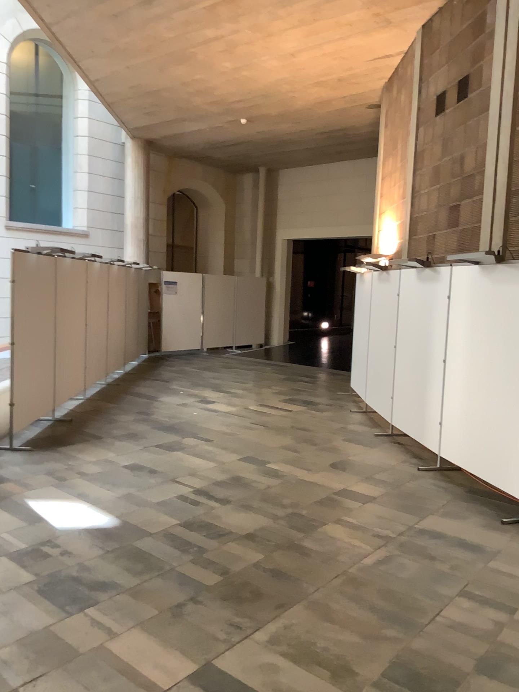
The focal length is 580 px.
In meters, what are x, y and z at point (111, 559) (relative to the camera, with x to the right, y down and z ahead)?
(-0.88, 1.32, 3.47)

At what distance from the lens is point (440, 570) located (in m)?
3.50

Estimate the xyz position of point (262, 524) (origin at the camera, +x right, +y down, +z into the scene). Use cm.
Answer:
(3, 130, 405)

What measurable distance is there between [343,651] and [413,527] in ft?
5.19

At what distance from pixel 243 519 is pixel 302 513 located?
0.46 metres

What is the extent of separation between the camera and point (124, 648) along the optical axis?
8.71 ft

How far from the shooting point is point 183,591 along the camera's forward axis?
124 inches

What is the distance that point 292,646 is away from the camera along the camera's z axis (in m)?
2.73

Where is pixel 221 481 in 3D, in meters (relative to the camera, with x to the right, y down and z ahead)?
(-0.31, 1.20, 4.85)

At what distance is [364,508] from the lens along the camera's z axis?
4.42 meters

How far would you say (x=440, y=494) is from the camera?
478 centimetres

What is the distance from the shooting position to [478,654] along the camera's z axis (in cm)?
271

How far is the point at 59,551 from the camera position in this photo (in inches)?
139

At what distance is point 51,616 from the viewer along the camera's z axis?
287cm
